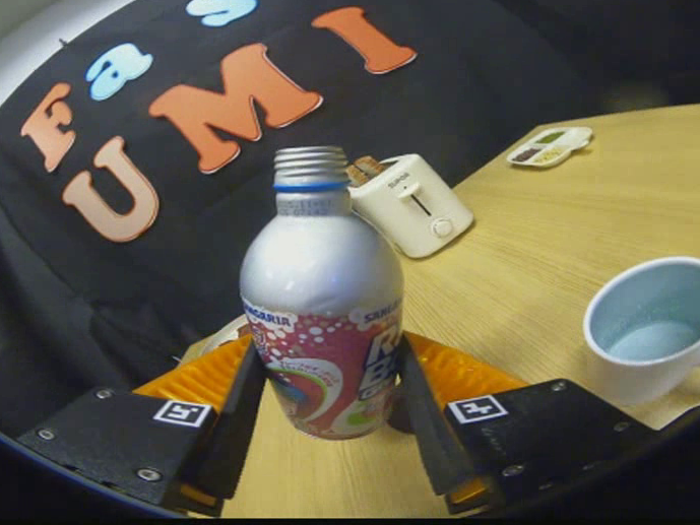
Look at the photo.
Q: From this photo, how wide is the bottle at (322, 282)?
A: 5.6 centimeters
